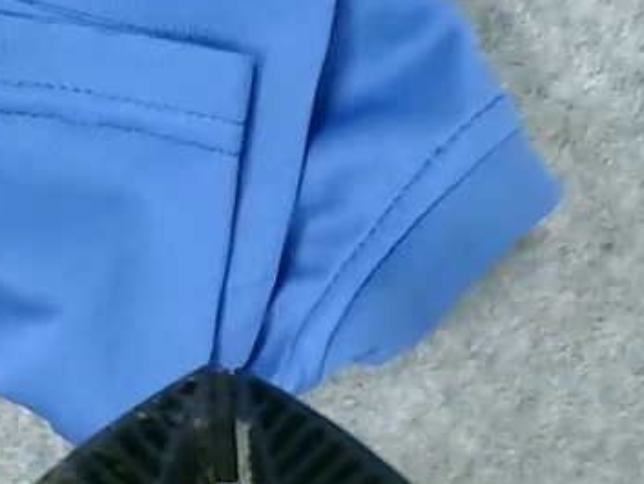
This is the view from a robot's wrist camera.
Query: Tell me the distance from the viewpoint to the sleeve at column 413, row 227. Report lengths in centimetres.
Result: approximately 18.5 centimeters
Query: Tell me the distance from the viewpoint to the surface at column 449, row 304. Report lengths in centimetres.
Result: approximately 19.7 centimeters
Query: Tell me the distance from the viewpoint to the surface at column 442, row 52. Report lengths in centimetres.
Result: approximately 17.9 centimeters
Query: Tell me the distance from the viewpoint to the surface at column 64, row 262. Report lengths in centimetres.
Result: approximately 18.1 centimeters
